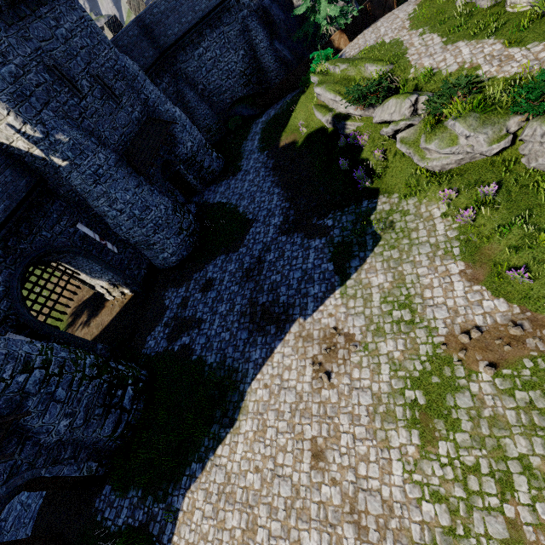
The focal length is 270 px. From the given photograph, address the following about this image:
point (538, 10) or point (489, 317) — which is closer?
point (489, 317)

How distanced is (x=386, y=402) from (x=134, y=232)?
16.9 m

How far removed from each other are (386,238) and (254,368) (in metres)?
8.11

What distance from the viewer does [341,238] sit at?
43.3 feet

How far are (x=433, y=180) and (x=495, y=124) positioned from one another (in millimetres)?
2640

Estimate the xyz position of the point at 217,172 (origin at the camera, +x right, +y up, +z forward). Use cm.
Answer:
(-484, 882, 2403)

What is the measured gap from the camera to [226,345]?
44.6ft

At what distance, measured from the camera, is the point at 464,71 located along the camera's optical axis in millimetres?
12258

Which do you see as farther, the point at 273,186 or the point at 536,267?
the point at 273,186

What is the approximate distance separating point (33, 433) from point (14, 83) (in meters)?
15.4

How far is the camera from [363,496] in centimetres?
789

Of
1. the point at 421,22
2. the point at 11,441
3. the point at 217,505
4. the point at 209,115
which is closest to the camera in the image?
the point at 217,505

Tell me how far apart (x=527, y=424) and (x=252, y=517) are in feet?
28.0

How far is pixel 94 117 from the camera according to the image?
15.9m

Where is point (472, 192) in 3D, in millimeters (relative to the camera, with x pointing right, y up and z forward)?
(7895, 3148, 10773)

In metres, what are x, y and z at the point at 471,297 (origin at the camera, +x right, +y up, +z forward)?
(6.74, -0.85, 9.23)

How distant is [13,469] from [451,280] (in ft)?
58.3

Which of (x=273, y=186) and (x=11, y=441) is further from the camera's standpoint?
(x=273, y=186)

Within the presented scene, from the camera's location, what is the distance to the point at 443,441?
25.2 ft

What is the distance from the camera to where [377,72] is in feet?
47.6

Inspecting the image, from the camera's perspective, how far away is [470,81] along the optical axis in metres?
11.3

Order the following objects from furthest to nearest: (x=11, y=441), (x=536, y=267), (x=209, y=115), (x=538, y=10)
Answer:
(x=209, y=115) → (x=538, y=10) → (x=11, y=441) → (x=536, y=267)

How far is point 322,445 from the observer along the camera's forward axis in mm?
9031
